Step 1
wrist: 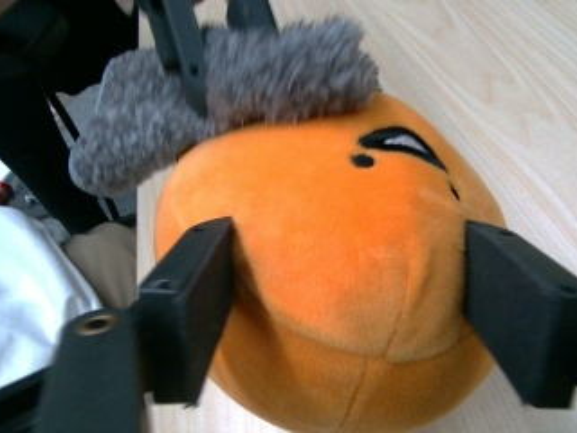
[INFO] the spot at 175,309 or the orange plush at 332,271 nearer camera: the spot at 175,309
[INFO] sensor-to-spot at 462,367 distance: 8.9 cm
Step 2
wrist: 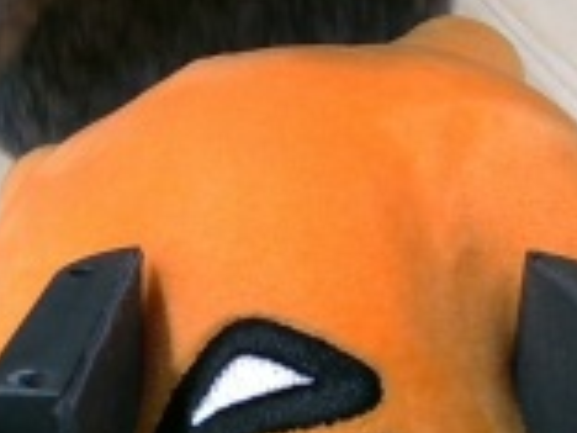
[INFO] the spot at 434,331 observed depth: 9.5 cm
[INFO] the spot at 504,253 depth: 10.5 cm
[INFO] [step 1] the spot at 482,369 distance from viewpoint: 9.3 cm
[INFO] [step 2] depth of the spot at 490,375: 9.6 cm
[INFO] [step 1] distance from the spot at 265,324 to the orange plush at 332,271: 2.1 cm
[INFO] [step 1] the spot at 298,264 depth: 10.0 cm
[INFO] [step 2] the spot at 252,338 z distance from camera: 9.3 cm
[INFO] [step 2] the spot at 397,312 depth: 9.4 cm
